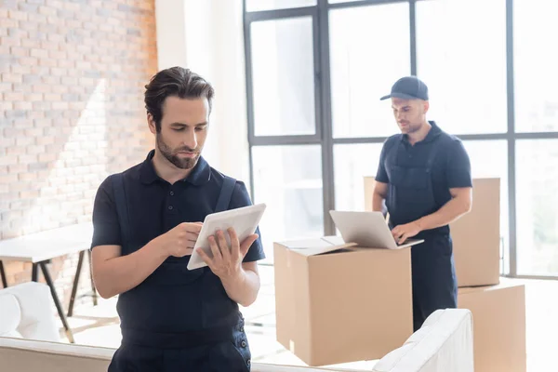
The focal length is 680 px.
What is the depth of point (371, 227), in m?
2.744
